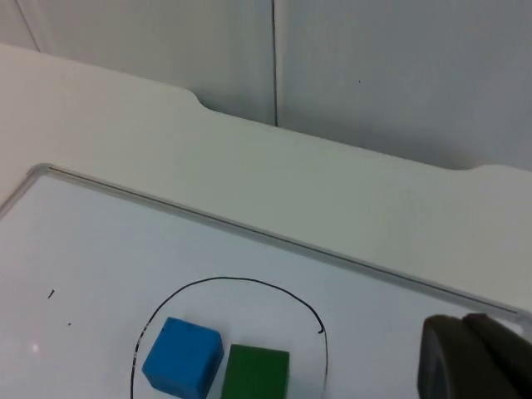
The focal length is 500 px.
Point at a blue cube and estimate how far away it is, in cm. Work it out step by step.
Position in the image: (181, 363)
Endpoints: (153, 346), (215, 372)
Apparent size = √((215 - 153)² + (372 - 346)²) = 67 px
Physical size ≈ 6.1 cm
Distance = focal length × physical size / apparent size = 500 × 6.1 / 67 = 45.5 cm
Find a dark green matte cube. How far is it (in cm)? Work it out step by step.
Position in the image: (258, 370)
Endpoints: (226, 371), (287, 379)
Apparent size = √((287 - 226)² + (379 - 371)²) = 62 px
Physical size ≈ 5.0 cm
Distance = focal length × physical size / apparent size = 500 × 5.0 / 62 = 40.3 cm
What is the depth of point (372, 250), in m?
0.55
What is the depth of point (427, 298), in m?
0.51
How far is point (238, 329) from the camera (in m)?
0.49
